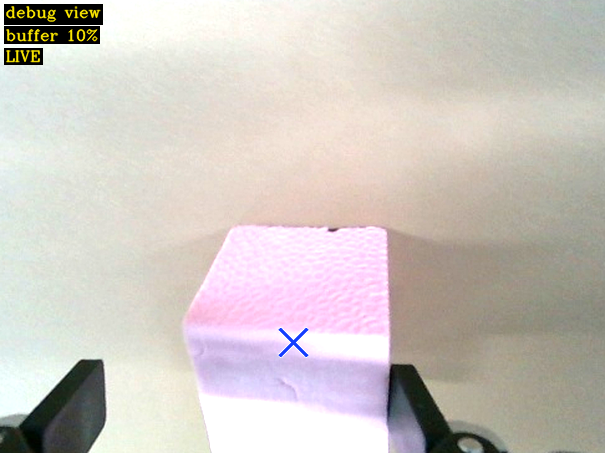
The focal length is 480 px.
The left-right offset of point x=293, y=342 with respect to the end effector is 15 millimetres right.
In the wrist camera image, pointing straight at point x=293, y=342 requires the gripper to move up.
